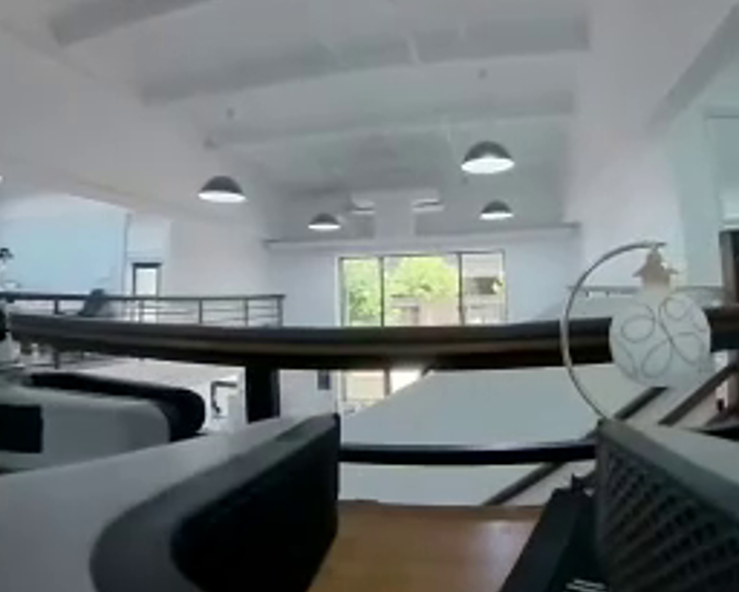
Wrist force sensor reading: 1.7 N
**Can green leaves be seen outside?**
Yes

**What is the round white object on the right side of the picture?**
A hanging ornament with a looped pattern

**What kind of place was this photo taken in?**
Indoors, upstairs in a large white building

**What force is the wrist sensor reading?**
The wrist force sensor reads 1.7 N.

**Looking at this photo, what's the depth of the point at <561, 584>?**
40 cm

